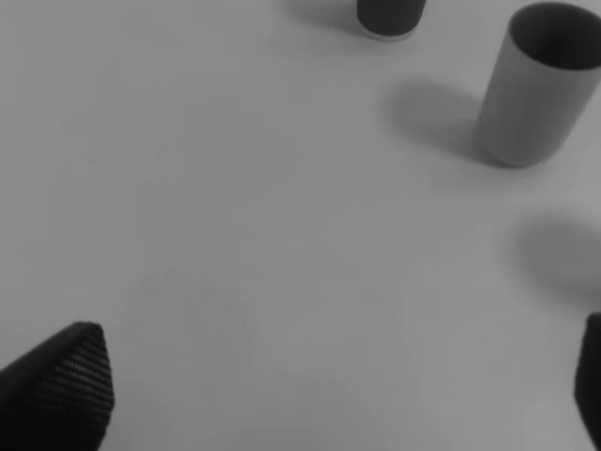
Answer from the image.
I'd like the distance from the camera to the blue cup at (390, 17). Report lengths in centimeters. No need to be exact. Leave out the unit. 44
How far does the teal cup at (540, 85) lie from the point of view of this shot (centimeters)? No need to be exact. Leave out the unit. 33
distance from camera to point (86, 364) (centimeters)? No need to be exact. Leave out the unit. 11
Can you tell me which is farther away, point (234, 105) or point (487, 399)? point (234, 105)
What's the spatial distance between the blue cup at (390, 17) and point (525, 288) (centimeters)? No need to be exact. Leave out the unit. 23
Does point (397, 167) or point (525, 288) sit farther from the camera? point (397, 167)
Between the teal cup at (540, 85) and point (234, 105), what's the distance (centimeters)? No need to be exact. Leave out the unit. 21
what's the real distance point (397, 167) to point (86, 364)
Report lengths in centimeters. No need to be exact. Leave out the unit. 32
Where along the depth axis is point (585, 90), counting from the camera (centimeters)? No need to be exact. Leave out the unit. 33
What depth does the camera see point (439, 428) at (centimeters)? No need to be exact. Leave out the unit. 29
